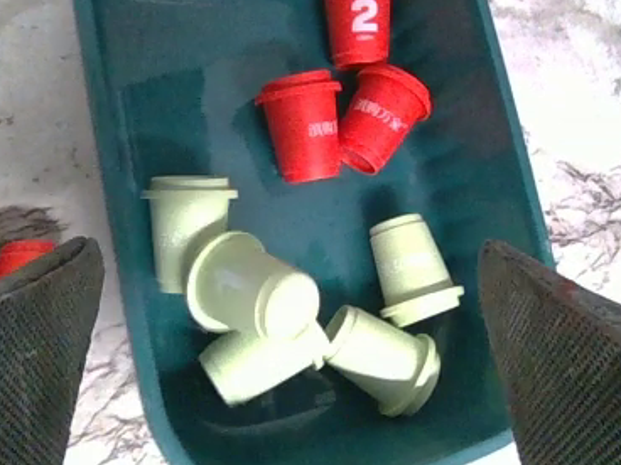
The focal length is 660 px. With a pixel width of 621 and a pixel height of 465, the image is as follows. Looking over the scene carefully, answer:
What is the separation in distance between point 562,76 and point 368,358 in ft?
0.687

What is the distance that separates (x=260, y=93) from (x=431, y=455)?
15.3 cm

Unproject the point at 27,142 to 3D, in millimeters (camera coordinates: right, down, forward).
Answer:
(-111, -35, 254)

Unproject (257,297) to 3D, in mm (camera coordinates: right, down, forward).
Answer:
(-18, 22, 226)

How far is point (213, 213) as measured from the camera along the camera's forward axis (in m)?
0.243

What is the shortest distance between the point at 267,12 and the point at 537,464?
0.236 meters

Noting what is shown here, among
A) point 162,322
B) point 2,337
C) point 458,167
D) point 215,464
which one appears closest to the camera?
point 2,337

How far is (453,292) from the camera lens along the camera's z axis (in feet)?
0.912

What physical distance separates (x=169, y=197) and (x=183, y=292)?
0.117ft

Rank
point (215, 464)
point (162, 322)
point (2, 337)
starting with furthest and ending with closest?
point (162, 322) > point (215, 464) > point (2, 337)

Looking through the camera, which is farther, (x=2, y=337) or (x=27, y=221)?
(x=27, y=221)

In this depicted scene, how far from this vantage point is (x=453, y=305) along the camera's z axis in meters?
0.279

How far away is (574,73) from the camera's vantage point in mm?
374

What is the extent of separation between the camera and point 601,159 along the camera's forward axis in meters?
0.372

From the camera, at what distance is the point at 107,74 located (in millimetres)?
263

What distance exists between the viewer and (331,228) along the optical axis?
0.297 meters

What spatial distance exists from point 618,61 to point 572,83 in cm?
4.2

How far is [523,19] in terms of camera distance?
36.4cm

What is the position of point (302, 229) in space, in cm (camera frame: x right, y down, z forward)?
(-0.3, -0.2, 29.2)

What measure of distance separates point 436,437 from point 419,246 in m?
0.076

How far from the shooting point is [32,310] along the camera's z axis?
112mm

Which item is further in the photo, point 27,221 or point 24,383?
point 27,221

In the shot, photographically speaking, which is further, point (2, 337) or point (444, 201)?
point (444, 201)
